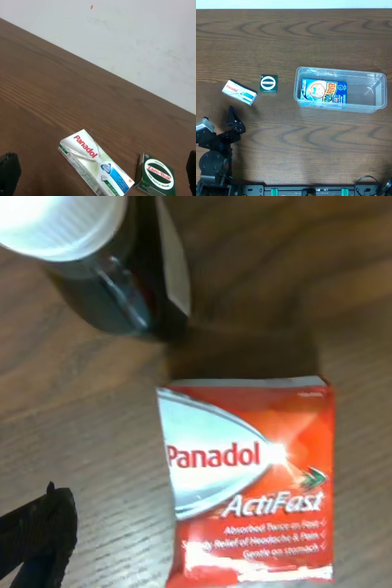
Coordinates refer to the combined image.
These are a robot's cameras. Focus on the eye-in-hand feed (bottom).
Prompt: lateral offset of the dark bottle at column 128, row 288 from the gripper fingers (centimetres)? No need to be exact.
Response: 3 centimetres to the left

